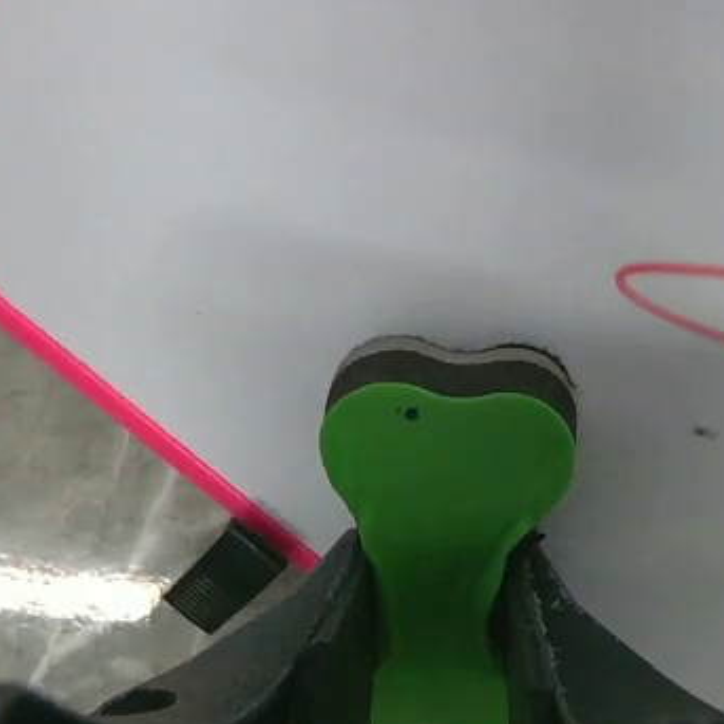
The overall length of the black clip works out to 2.5 cm.
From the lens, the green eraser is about 12.3 cm away.
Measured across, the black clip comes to 1.5 cm.
